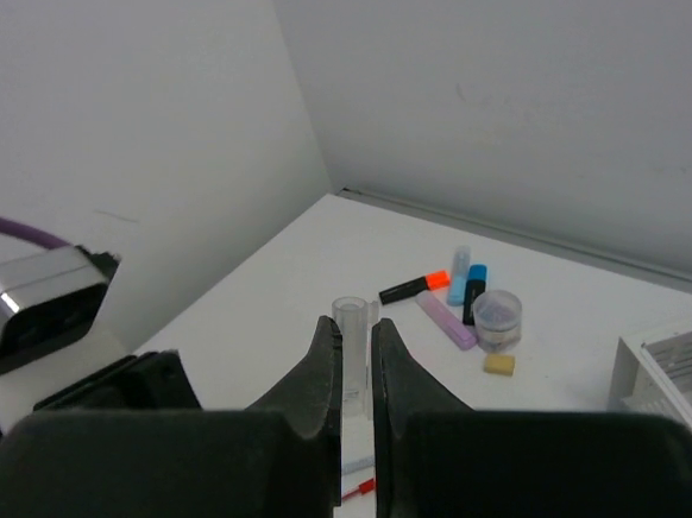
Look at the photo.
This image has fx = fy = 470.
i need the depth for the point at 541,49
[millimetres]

591 millimetres.

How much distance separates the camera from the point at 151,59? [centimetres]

74.3 centimetres.

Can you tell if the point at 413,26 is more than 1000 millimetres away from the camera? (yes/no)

No.

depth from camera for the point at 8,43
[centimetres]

61.5 centimetres.

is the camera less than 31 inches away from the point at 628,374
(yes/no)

Yes.

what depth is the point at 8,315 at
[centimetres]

16.9 centimetres.

